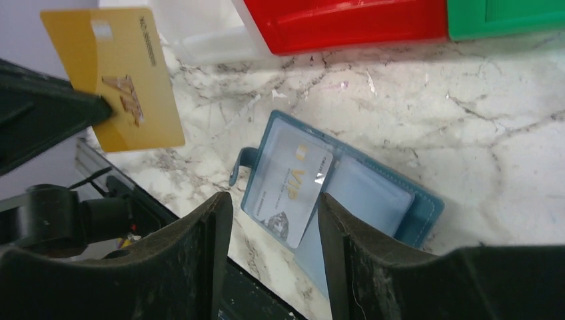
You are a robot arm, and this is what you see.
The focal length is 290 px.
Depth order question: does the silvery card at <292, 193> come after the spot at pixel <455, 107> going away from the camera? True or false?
true
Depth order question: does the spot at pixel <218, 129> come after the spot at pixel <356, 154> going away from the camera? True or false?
true
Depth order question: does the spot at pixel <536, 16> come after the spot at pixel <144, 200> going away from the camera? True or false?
false
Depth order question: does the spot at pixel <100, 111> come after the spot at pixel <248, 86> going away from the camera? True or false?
false
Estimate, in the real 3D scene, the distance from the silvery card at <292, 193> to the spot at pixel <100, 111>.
0.145 meters
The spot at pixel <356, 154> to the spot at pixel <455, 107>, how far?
0.067 meters
